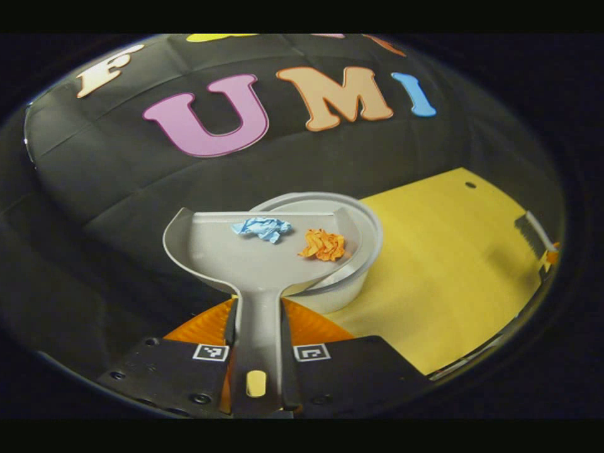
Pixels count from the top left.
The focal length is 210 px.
How far off is the dustpan near (262, 251) from whoever took this picture? Measure in meters.
Answer: 0.182 meters.
distance from camera to the point at (370, 345)? Measure in meters.
Answer: 0.071 meters.
If you measured from the camera, how much farther would the point at (382, 294) be than the point at (212, 341)? Measure in meters.
Answer: 0.353 meters.
Please report the distance between the lens and the point at (263, 332). Measure in meters.
Answer: 0.100 meters.
Please report the distance between the lens and the point at (227, 334). Measure in meters.
Answer: 0.082 meters.
Need depth of the point at (277, 245) from the camera. Measure in meters.
Answer: 0.190 meters.
Is the point at (294, 360) more than 0.098 meters from where the picture was taken? True or false?
Answer: False.
How far from the dustpan near (262, 251) is the point at (227, 334)? Measure in meters.
Answer: 0.106 meters.
